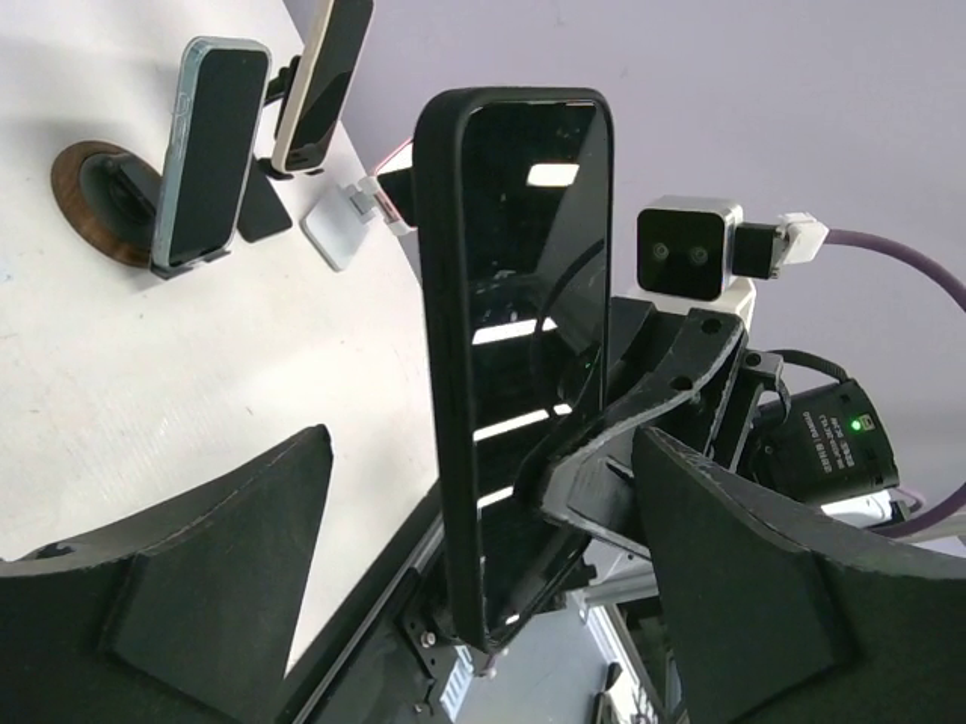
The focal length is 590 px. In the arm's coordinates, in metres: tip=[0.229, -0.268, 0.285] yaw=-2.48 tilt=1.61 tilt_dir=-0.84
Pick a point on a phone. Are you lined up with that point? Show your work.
Phone: at (510, 162)
Spot straight below the gripper: (479, 439)
Offset right in the picture ≈ -0.047 m, after correcting for the viewing angle (in raw pixels, the point is right of the landing spot)
Offset up in the picture ≈ 0.031 m
Picture right, in the arm's axes = (cos(yaw), sin(yaw)) = (cos(-2.48), sin(-2.48)) = (-0.789, -0.614)
Picture up, in the arm's axes = (-sin(yaw), cos(yaw)) = (0.614, -0.789)
Move = offset right × picture right + offset up × picture up = -0.047 × (-0.789, -0.614) + 0.031 × (0.614, -0.789) = (0.056, 0.004) m
Goal = tip + move = (0.229, -0.268) + (0.056, 0.004) = (0.285, -0.264) m
Distance to move = √(0.056² + 0.004²) = 0.056 m
Lined up (within 0.02 m)? 0.056 ≥ 0.02, so no
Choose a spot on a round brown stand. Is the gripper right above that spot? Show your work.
Round brown stand: at (106, 187)
Spot straight below the gripper: (479, 439)
Offset right in the picture ≈ -0.063 m
Offset up in the picture ≈ 0.269 m
Picture right, in the arm's axes = (cos(yaw), sin(yaw)) = (cos(-2.48), sin(-2.48)) = (-0.789, -0.614)
Picture up, in the arm's axes = (-sin(yaw), cos(yaw)) = (0.614, -0.789)
Move = offset right × picture right + offset up × picture up = -0.063 × (-0.789, -0.614) + 0.269 × (0.614, -0.789) = (0.215, -0.174) m
Goal = tip + move = (0.229, -0.268) + (0.215, -0.174) = (0.444, -0.442) m
Distance to move = √(0.215² + (-0.174)²) = 0.277 m
Lined up (within 0.02 m)? 0.277 ≥ 0.02, so no
